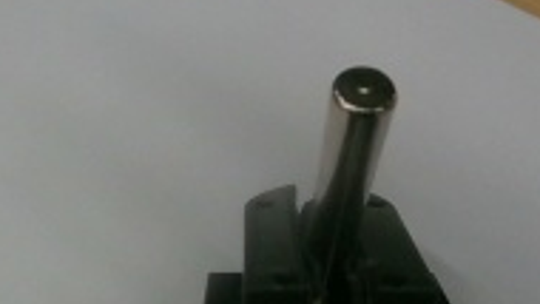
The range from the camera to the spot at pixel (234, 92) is 14.8 cm.
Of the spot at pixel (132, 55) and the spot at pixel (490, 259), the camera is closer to the spot at pixel (490, 259).
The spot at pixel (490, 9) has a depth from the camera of 16.5 cm.
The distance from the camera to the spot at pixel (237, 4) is 16.6 cm.
